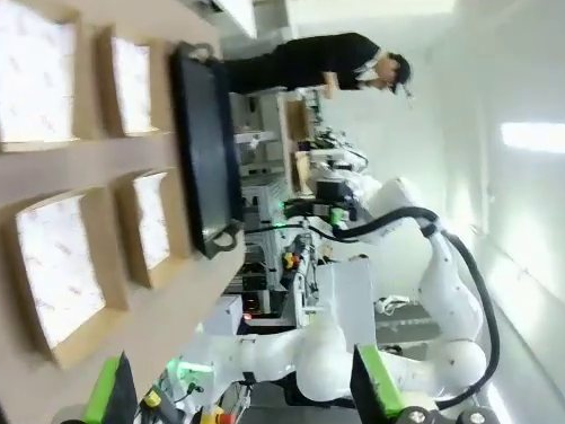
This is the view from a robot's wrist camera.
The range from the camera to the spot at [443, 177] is 414 cm.
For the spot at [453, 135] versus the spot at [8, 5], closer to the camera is the spot at [8, 5].
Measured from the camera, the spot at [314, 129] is 252 cm away.
